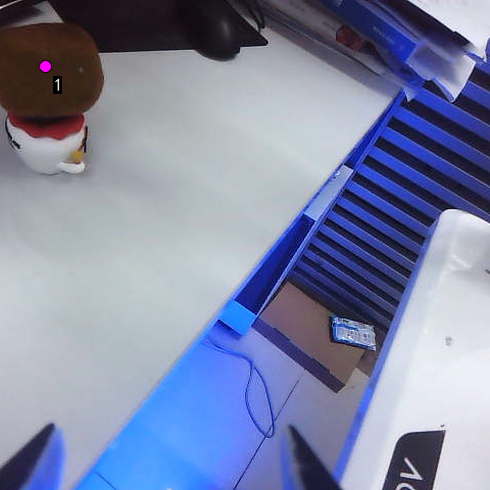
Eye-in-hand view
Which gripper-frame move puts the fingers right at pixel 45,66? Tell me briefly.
Travel 9.4 centimetres to the left, 3.8 centimetres up and 23.1 centimetres forward.

